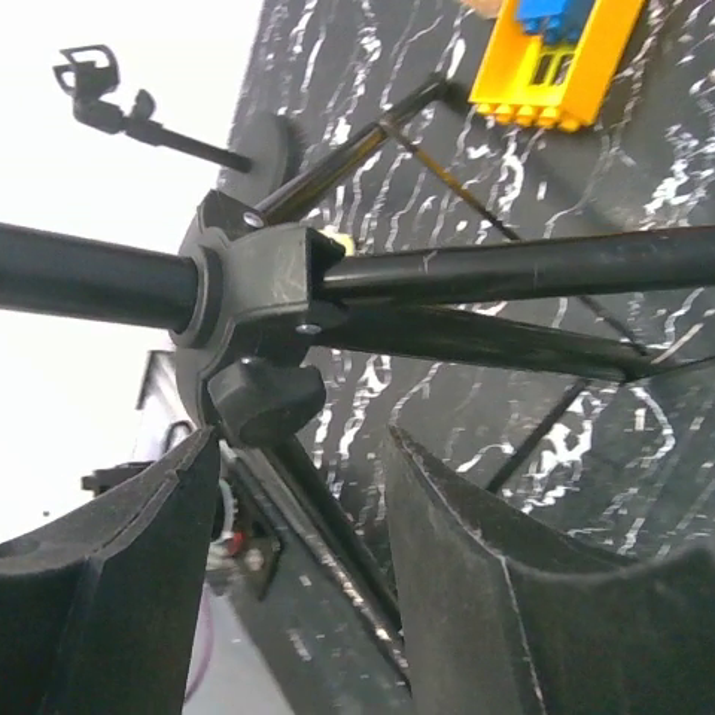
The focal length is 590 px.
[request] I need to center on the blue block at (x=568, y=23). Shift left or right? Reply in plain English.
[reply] Right!
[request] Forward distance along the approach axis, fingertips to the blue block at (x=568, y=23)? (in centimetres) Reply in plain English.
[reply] Around 25.3 cm to go.
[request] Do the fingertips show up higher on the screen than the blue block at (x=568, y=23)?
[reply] No.
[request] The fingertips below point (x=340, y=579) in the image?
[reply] No.
